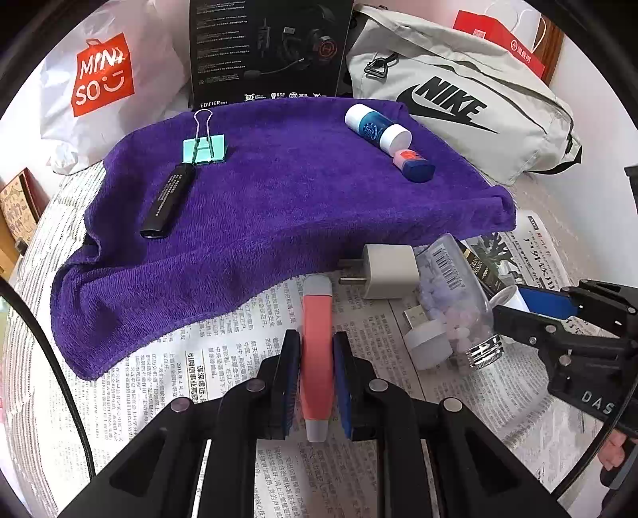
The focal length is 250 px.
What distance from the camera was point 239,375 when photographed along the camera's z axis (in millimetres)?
114

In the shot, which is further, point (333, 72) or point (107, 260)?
point (333, 72)

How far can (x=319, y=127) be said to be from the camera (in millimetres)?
248

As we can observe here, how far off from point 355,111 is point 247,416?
11.40 inches

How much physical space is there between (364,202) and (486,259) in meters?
0.120

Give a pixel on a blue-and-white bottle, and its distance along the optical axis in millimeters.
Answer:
(375, 126), 216 millimeters

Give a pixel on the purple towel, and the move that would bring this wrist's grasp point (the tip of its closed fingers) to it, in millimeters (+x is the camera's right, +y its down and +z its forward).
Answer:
[279, 191], offset (-27, -100, 49)

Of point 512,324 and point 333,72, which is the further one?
point 333,72

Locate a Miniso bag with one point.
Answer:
(104,80)

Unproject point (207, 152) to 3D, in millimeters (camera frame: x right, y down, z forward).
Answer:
(-99, -115, 188)

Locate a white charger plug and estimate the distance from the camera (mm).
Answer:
(389, 271), 127 mm

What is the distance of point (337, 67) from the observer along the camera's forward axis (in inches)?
10.00

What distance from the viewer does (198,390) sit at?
10.6 centimetres

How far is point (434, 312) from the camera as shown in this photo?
0.130 m

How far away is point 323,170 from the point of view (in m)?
0.201

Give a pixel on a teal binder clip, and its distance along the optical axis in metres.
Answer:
(204, 148), 0.187 metres

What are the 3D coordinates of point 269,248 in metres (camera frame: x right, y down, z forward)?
(-0.022, -0.013, 0.117)

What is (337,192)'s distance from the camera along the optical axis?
18.6 centimetres

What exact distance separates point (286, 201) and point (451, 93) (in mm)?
278

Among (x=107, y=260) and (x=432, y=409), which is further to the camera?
(x=107, y=260)

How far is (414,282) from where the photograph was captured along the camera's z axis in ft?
0.416

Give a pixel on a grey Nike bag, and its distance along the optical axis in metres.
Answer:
(459, 100), 0.217 metres

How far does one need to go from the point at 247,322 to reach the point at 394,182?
17.4 cm
